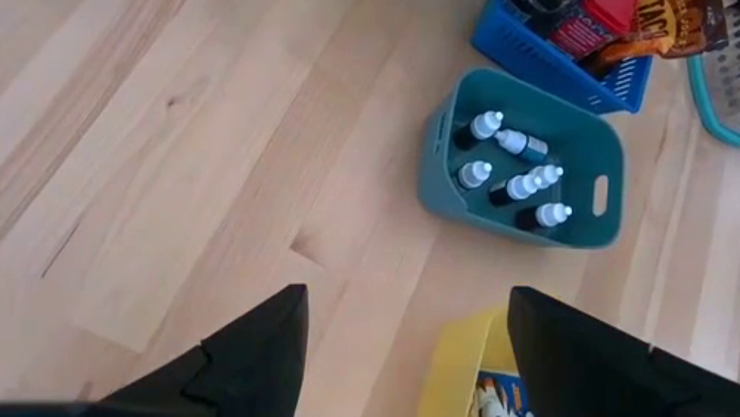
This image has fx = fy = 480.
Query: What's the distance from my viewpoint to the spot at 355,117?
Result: 35.9cm
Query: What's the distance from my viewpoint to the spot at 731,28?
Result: 50.4cm
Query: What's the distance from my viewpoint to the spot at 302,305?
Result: 9.8cm
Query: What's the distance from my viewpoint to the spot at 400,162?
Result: 36.6cm
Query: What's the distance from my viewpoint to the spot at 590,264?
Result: 41.8cm
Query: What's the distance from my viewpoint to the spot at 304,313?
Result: 10.0cm
